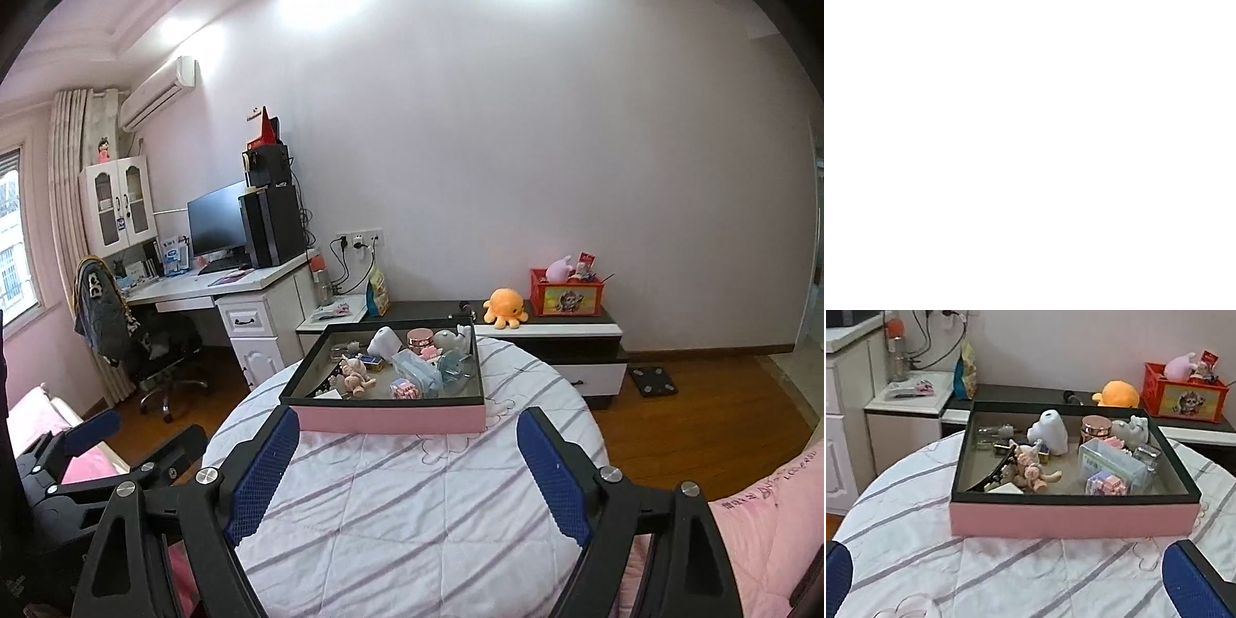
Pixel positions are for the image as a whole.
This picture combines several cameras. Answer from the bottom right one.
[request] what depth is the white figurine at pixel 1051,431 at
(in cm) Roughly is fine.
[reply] 53 centimeters
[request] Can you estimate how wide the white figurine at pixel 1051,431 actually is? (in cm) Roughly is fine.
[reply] 6 centimeters
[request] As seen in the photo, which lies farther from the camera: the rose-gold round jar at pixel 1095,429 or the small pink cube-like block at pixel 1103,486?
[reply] The rose-gold round jar
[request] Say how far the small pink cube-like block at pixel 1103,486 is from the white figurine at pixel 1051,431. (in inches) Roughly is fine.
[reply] 6 inches
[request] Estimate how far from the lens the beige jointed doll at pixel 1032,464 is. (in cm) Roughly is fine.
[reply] 46 centimeters
